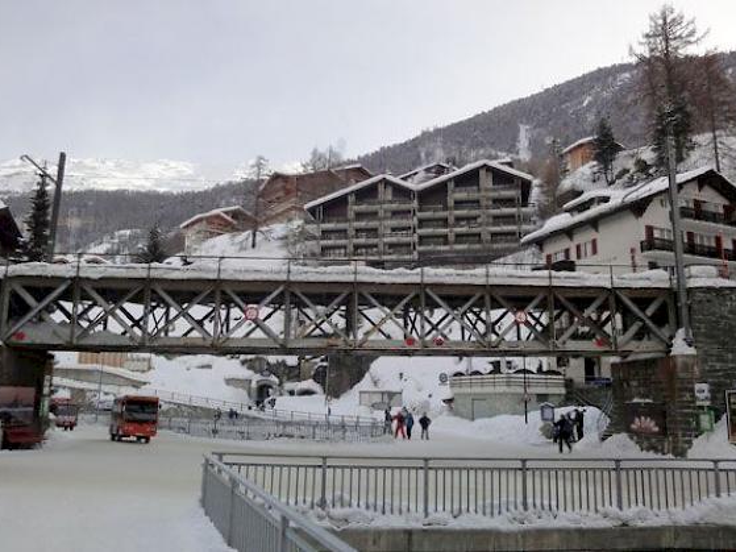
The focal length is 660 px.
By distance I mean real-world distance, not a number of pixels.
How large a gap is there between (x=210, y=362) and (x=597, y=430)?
4933 cm

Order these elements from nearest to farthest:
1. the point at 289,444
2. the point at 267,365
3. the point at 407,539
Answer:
the point at 407,539 < the point at 289,444 < the point at 267,365

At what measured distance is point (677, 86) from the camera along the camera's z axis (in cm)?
6516

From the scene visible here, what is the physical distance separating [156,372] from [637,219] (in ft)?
173

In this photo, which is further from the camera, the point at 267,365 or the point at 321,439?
the point at 267,365

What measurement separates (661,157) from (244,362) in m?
49.8

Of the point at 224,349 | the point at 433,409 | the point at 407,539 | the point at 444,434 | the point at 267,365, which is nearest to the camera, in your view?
the point at 407,539

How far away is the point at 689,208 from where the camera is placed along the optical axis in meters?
55.0

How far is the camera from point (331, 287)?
26570 millimetres

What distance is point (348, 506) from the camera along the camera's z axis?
14.2 m

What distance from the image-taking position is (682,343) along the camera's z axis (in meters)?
26.9

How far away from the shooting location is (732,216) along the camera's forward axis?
57269 mm

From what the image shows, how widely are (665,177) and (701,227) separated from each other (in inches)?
240

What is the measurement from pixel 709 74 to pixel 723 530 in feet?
212

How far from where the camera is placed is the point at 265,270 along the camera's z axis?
85.5ft

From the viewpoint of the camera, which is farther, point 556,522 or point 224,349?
point 224,349

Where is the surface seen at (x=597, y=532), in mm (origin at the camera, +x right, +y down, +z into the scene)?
(5080, 5699, 14701)

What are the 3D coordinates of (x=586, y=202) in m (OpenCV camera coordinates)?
(20.63, -6.96, 62.56)

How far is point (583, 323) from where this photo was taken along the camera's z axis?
1094 inches

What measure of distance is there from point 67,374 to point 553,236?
51.8m

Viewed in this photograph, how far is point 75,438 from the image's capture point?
3536cm

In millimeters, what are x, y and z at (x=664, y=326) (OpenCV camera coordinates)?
(13259, 2244, 29728)
